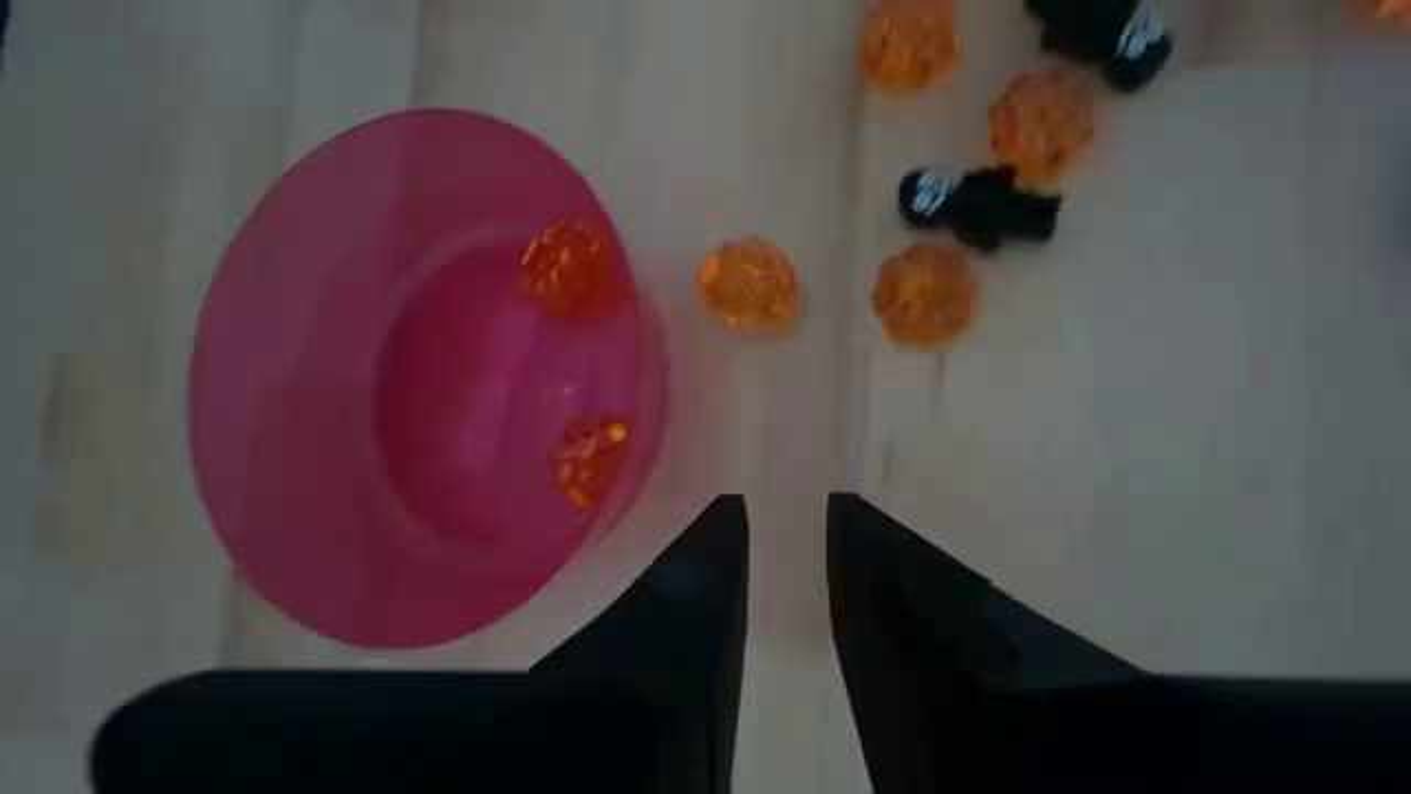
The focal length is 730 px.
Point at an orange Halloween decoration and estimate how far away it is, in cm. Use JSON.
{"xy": [929, 285], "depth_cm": 16.6}
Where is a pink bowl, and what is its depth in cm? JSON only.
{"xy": [393, 384], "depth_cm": 20.5}
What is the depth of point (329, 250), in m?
0.201
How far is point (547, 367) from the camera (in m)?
0.192
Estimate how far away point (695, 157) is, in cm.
19.2
